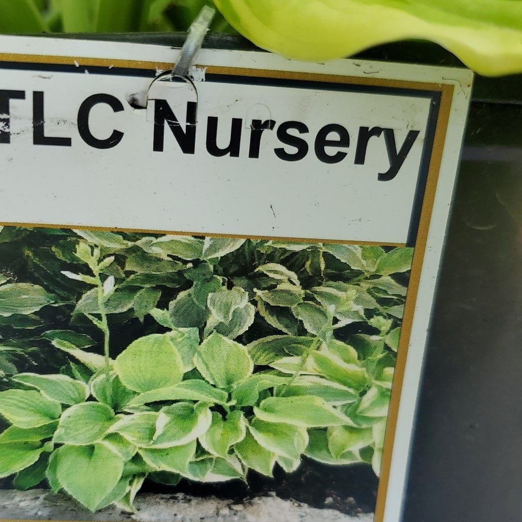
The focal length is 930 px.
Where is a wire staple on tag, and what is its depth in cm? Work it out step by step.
Location: (179, 66)
Opposite edges: (147, 119), (214, 9)
Apparent size = sqrt((214 - 147)^2 + (119 - 9)^2) = 129 px
True size: about 2.3 cm
Depth = focal length * true size / apparent size = 930 * 2.3 / 129 = 16.6 cm
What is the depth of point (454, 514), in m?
0.195
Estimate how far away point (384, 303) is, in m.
0.185
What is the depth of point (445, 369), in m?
0.187
